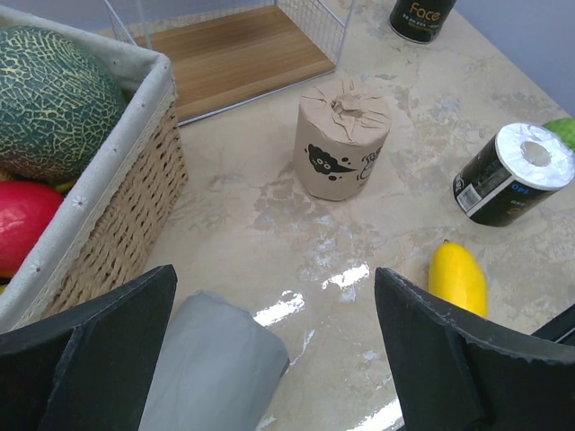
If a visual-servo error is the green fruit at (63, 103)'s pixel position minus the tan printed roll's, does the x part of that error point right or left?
left
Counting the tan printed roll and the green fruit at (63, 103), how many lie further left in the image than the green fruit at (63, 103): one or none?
none
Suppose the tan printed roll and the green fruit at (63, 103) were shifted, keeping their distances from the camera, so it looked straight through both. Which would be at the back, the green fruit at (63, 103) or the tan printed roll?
the tan printed roll
